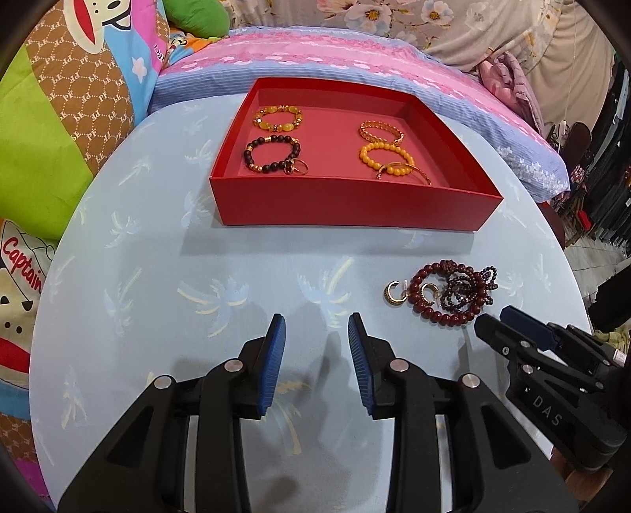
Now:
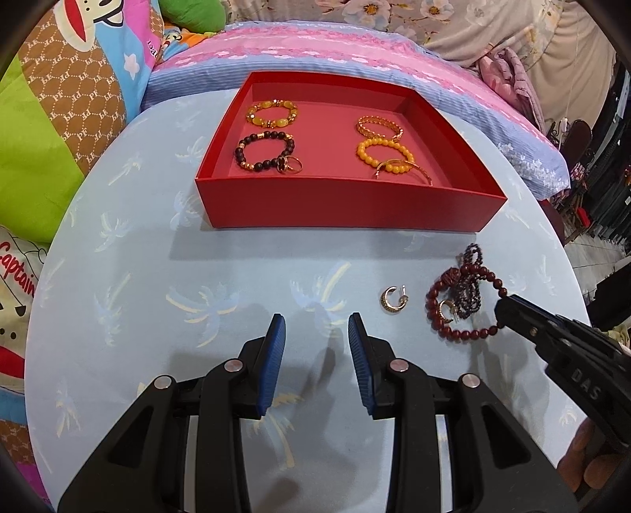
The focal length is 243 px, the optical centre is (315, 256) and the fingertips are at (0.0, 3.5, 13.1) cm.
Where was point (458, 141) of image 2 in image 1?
[457, 145]
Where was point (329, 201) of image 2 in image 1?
[333, 200]
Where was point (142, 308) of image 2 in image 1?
[154, 301]
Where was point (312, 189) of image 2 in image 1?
[318, 189]
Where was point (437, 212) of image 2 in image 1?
[436, 211]
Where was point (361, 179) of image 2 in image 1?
[364, 179]
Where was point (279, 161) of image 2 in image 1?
[285, 163]
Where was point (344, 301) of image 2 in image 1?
[348, 294]
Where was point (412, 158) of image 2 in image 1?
[412, 161]
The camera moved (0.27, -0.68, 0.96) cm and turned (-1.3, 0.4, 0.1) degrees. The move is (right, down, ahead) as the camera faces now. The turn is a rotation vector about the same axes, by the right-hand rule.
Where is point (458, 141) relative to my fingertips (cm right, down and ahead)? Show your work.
Same point in image 1: (457, 145)
Lens distortion: too large to triangulate
Depth ≈ 21.0 cm
Right of the camera ≈ 15.6 cm
Down from the camera ≈ -12.5 cm
From the fingertips = (right, down, depth) - fingertips = (15.6, -12.5, 21.0) - (0.0, 3.5, 13.1) = (15.6, -16.0, 7.9) cm
Is that point where the fingertips would close? no
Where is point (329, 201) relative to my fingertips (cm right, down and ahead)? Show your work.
Same point in image 1: (333, 200)
Lens distortion: small
Without the rotation = (333, 200) rotated by (1.3, -0.4, -0.1) degrees = (331, 194)
Disparity in y = 194 - 201 = -7 px, too small to triangulate
Depth ≈ 15.4 cm
Right of the camera = (x - centre x) * depth / focal length = (329 - 315) * 15.4 / 243 = 0.9 cm
Down from the camera = (y - centre y) * depth / focal length = (201 - 256) * 15.4 / 243 = -3.5 cm
From the fingertips = (right, down, depth) - fingertips = (0.9, -3.5, 15.4) - (0.0, 3.5, 13.1) = (0.9, -7.0, 2.3) cm
Is that point where the fingertips would close? no
